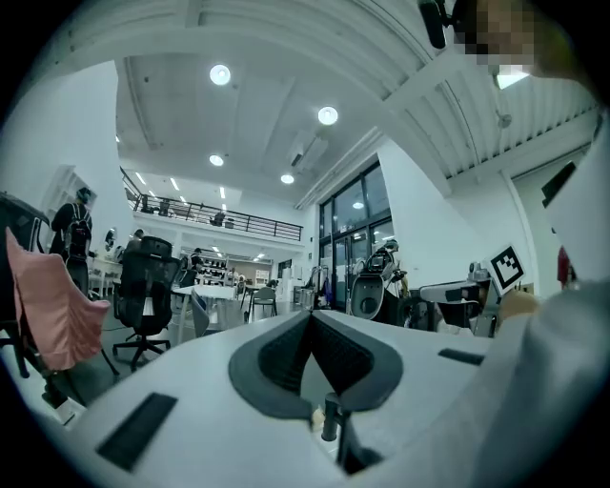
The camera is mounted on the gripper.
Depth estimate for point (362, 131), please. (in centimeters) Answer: Measured from the camera, point (362, 131) is 370.2 centimeters away.
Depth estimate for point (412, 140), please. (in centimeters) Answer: Measured from the camera, point (412, 140) is 114.2 centimeters away.
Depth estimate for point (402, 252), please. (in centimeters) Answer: Measured from the camera, point (402, 252) is 261.5 centimeters away.
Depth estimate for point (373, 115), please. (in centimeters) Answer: Measured from the camera, point (373, 115) is 96.9 centimeters away.
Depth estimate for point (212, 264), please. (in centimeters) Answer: Measured from the camera, point (212, 264) is 490.9 centimeters away.
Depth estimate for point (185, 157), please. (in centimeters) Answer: Measured from the camera, point (185, 157) is 439.7 centimeters away.
